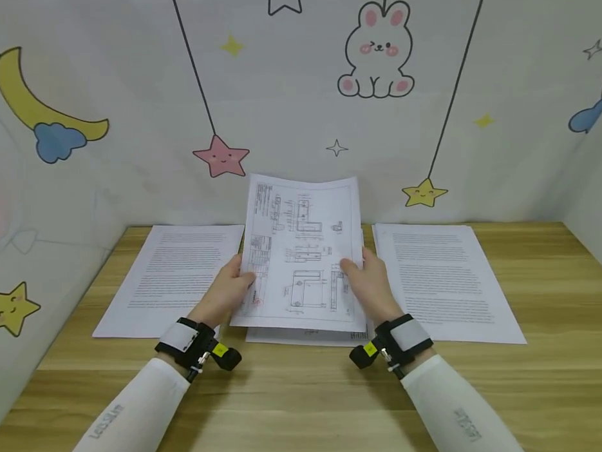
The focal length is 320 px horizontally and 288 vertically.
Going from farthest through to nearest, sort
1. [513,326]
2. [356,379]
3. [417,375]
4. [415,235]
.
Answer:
[415,235] → [513,326] → [356,379] → [417,375]

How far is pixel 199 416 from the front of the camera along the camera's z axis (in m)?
0.438

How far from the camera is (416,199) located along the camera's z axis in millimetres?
668

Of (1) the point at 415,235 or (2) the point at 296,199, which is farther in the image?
(1) the point at 415,235

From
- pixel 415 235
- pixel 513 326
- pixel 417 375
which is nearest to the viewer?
pixel 417 375

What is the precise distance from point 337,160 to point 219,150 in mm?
223

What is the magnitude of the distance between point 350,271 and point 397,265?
18.4 cm

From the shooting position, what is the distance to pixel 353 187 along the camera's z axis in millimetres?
576

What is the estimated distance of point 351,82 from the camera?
505mm

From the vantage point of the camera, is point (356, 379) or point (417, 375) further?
point (356, 379)

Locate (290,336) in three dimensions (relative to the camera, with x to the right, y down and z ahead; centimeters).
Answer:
(-1.8, 20.3, 52.3)

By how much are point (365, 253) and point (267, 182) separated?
0.750 feet

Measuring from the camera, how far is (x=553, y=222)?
70.9 centimetres

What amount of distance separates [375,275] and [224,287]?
0.226 meters

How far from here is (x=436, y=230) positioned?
2.293 feet

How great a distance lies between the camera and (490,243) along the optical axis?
0.666m

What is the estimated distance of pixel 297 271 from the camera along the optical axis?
0.535 metres

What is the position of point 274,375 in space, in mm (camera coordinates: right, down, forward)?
(-40, 250, 477)

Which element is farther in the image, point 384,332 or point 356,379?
point 356,379

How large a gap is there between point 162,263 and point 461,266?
1.995ft

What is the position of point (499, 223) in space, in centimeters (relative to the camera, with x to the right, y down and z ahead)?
(45.0, -0.8, 71.5)

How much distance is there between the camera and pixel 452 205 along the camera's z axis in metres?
0.668

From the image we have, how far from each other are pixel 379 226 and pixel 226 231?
0.359 m
